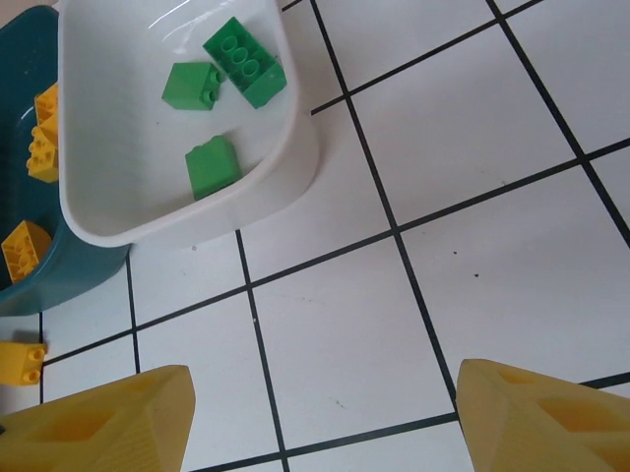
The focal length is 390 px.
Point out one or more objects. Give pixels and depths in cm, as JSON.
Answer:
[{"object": "white tray", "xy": [295, 167], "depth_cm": 21.4}]

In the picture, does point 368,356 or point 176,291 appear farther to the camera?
point 176,291

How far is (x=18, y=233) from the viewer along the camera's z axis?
32.2 centimetres

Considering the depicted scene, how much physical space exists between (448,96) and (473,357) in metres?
0.148

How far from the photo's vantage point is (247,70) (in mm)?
265

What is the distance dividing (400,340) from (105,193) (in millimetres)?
211

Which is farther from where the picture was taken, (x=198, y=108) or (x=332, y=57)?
(x=198, y=108)

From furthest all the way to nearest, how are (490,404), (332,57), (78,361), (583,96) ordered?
(78,361) → (332,57) → (583,96) → (490,404)

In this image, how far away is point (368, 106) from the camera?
0.815ft

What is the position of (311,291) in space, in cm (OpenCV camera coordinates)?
(-0.2, 3.1, 23.4)

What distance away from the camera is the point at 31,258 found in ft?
1.018

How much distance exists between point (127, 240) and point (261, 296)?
0.278 ft

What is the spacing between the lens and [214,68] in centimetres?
28.9

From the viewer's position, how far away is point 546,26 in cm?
21.6

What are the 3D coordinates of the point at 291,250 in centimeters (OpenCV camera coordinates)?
(-1.4, 0.6, 24.5)

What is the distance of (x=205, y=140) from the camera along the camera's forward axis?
0.291 meters

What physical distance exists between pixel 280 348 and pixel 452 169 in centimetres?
14.4

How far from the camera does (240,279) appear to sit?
0.255 m
